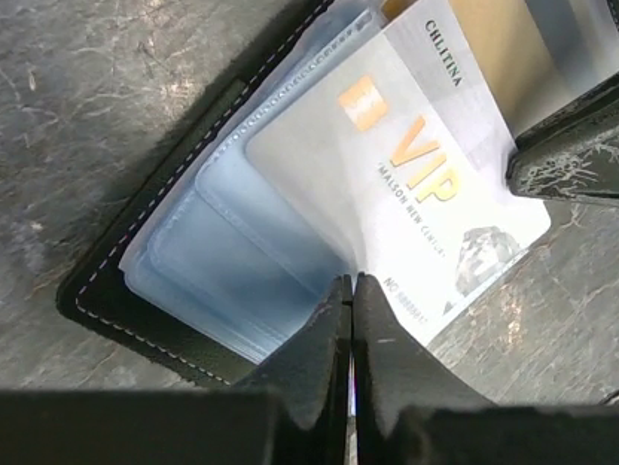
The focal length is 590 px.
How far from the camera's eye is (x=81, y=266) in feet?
0.400

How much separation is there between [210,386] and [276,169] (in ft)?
0.183

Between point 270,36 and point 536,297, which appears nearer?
point 270,36

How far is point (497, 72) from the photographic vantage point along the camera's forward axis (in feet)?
0.481

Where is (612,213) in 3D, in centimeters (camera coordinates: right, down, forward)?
(11.7, -0.7, 21.5)

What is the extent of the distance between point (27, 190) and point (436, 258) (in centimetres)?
9.9

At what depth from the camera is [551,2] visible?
146 millimetres

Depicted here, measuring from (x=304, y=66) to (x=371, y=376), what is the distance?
0.068 m

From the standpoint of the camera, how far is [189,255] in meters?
0.126

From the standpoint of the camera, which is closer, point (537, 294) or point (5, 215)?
point (5, 215)

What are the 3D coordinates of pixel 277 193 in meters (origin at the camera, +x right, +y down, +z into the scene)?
(-0.007, -0.009, 0.129)

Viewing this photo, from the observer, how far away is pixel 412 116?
13.4 centimetres

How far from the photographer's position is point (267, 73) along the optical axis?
0.124 m

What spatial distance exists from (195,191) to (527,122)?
0.311 ft

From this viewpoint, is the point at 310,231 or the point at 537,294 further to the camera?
the point at 537,294

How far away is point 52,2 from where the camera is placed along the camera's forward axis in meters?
0.103

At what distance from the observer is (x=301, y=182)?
0.428 ft

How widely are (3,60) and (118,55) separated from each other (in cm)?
1.9

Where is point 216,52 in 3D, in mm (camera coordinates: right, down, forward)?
(-19, -37, 120)

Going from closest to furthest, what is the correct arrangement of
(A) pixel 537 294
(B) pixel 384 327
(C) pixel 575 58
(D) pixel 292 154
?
1. (B) pixel 384 327
2. (D) pixel 292 154
3. (C) pixel 575 58
4. (A) pixel 537 294

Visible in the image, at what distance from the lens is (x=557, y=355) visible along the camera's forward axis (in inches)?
9.23

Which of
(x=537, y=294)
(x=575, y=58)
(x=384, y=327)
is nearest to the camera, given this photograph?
(x=384, y=327)
